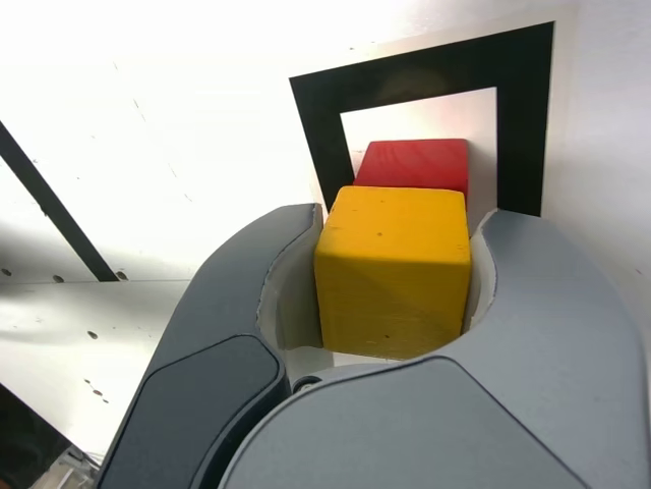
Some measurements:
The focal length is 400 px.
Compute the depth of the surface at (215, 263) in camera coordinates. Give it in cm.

Around 9.5 centimetres.

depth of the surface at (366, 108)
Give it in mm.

Somewhere near 164 millimetres.

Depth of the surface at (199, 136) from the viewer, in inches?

Around 7.6 inches.

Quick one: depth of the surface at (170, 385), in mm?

I'd say 68 millimetres.

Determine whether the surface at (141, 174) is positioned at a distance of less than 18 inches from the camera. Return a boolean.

true

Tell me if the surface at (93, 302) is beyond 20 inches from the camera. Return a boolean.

false

